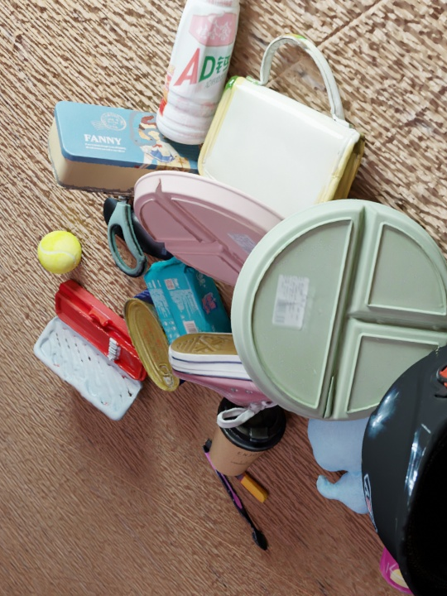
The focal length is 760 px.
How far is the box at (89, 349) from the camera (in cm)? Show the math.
Opposite edges: (51, 319), (140, 390)
True size across the view ≈ 18.0 cm
Size in pixels = sqrt((140 - 51)^2 + (390 - 319)^2) = 114 px
Depth = focal length * true size / size in pixels = 760 * 18.0 / 114 = 120.0 cm
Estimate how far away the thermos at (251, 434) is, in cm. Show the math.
Opposite edges: (206, 443), (278, 442)
True size across the view ≈ 9.8 cm
Size in pixels = sqrt((278 - 206)^2 + (443 - 442)^2) = 72 px
Depth = focal length * true size / size in pixels = 760 * 9.8 / 72 = 103.4 cm
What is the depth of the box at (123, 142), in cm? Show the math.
Opposite edges: (48, 140), (198, 159)
True size across the view ≈ 17.2 cm
Size in pixels = sqrt((198 - 48)^2 + (159 - 140)^2) = 151 px
Depth = focal length * true size / size in pixels = 760 * 17.2 / 151 = 86.6 cm
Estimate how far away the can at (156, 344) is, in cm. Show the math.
Opposite edges: (132, 298), (170, 392)
True size across the view ≈ 14.5 cm
Size in pixels = sqrt((170 - 132)^2 + (392 - 298)^2) = 101 px
Depth = focal length * true size / size in pixels = 760 * 14.5 / 101 = 109.1 cm
